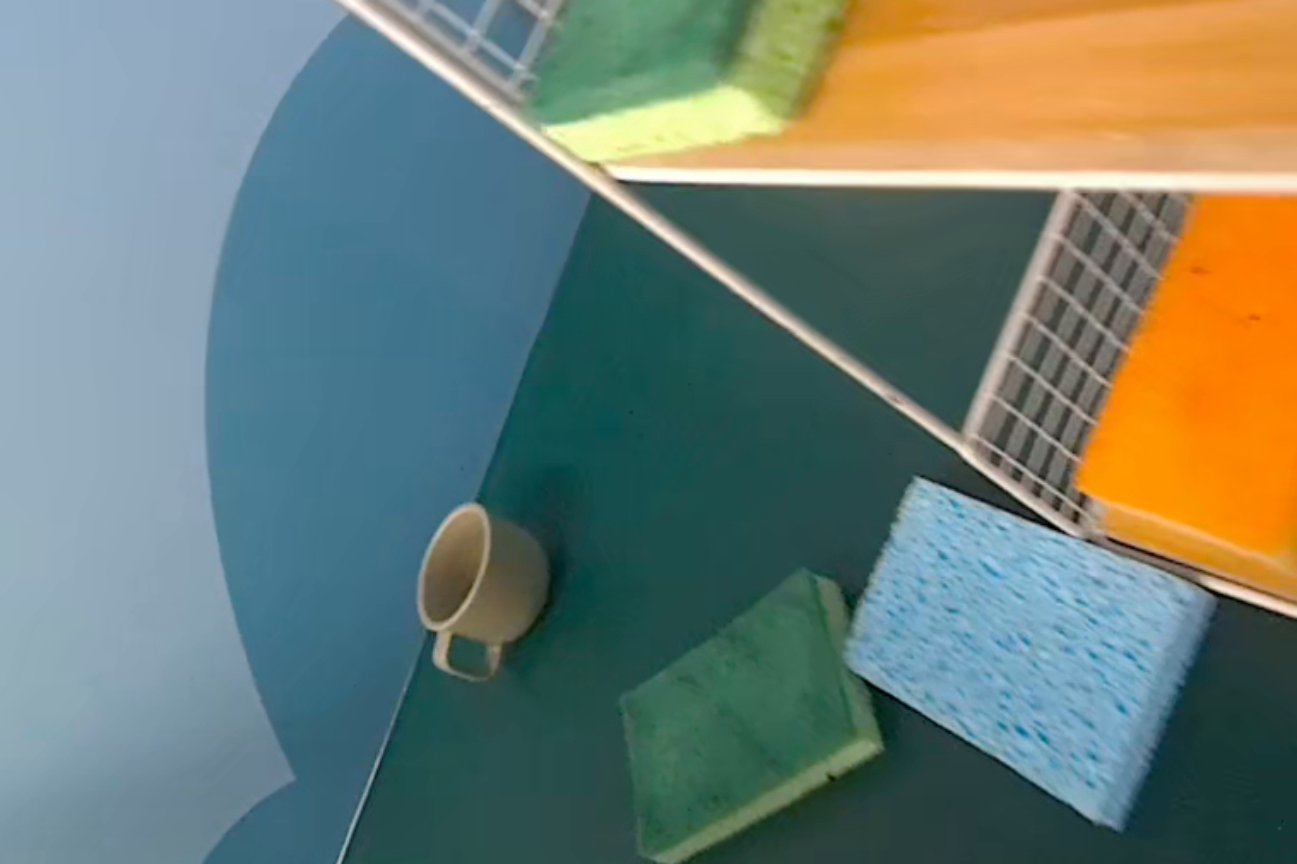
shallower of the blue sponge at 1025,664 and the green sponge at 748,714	The blue sponge.
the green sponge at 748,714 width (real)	0.08 m.
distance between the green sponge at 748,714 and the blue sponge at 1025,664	0.12 m.
